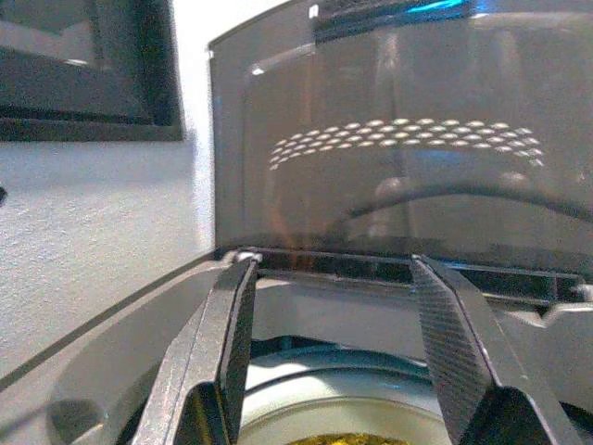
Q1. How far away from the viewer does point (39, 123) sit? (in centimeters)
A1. Roughly 42.3 cm from the viewpoint.

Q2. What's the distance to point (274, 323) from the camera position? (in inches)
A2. 16.6 in, roughly.

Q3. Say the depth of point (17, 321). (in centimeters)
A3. Roughly 40.5 cm.

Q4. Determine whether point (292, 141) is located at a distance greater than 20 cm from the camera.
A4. Yes

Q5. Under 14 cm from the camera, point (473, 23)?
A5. No

